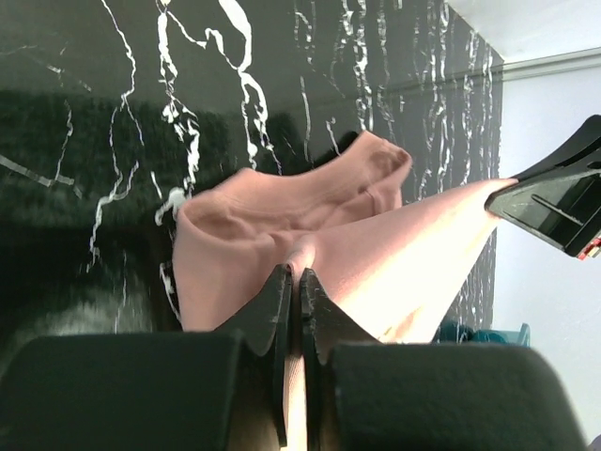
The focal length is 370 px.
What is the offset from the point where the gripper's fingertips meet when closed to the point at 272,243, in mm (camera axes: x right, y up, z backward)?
(-12, 12, -24)

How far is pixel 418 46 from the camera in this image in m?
0.385

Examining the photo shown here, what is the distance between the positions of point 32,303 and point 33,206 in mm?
35

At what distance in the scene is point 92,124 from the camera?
142 millimetres

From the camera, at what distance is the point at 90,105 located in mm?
140

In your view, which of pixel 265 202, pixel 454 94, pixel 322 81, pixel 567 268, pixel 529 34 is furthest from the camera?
pixel 567 268

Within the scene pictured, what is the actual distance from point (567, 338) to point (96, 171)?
951 mm

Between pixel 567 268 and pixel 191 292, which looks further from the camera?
pixel 567 268

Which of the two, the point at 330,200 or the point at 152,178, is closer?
the point at 152,178

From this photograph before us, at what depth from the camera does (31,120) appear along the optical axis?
0.126 metres

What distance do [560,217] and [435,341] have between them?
0.278 metres

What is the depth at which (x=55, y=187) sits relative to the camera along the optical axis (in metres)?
0.133

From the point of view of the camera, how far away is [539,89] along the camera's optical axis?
749 millimetres

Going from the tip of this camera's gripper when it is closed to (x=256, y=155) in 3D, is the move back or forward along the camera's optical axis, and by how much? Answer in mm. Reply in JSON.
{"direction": "forward", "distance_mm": 63}

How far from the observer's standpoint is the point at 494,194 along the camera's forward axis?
0.266 metres

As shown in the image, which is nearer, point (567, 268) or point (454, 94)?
point (454, 94)

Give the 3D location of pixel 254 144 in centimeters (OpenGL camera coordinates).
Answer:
(-2.7, 4.9, -21.0)

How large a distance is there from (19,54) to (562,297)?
3.103ft

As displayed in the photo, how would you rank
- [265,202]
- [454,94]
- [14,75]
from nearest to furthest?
[14,75]
[265,202]
[454,94]

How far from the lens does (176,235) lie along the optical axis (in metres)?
0.167

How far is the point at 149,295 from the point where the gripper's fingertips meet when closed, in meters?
0.070

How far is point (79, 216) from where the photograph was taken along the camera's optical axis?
14.0 centimetres

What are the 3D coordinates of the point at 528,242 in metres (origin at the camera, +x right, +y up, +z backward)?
(0.497, -0.030, -0.797)

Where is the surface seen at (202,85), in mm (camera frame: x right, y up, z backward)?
(-49, 71, -180)

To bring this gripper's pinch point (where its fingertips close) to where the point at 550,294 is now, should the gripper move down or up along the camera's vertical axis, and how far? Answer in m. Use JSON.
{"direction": "down", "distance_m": 0.123}

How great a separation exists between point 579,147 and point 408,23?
0.643 ft

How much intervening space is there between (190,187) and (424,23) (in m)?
0.353
